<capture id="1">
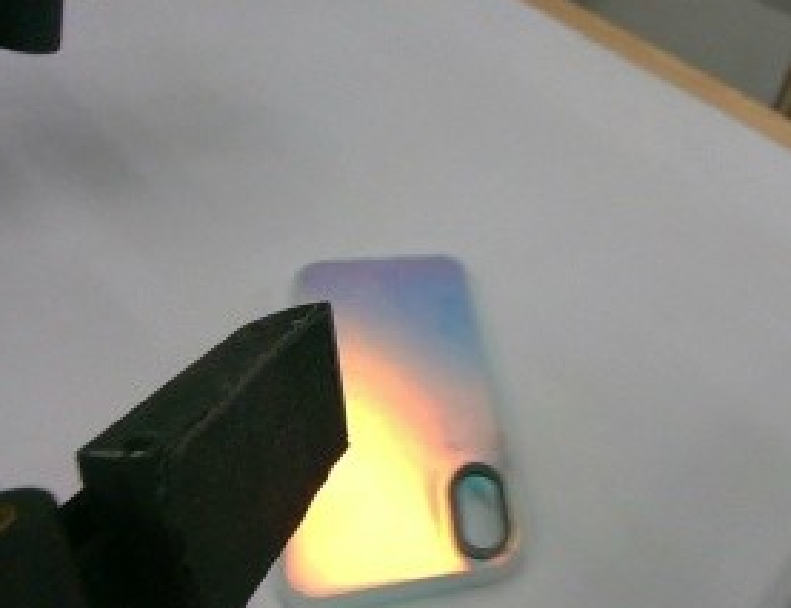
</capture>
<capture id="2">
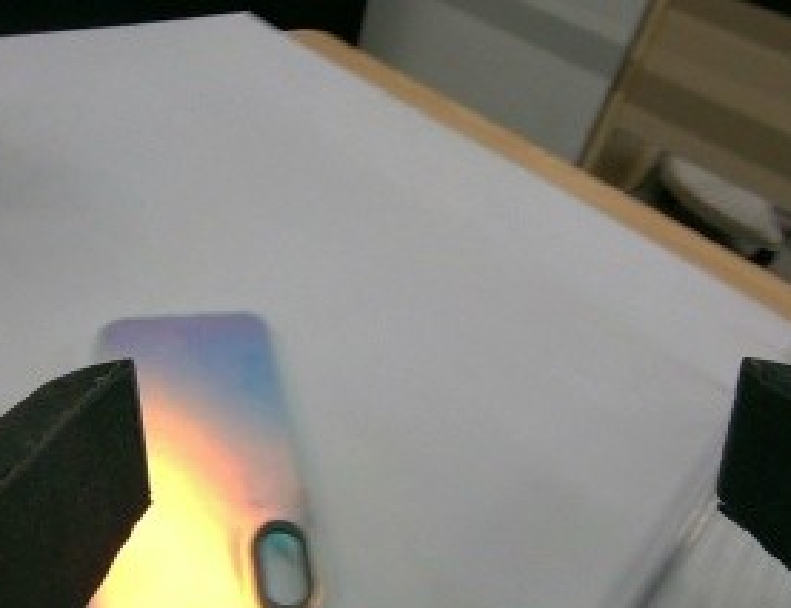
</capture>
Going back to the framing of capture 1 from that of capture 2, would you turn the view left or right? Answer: Left
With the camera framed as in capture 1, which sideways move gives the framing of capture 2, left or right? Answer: Right
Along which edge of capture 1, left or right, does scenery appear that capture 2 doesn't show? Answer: Left
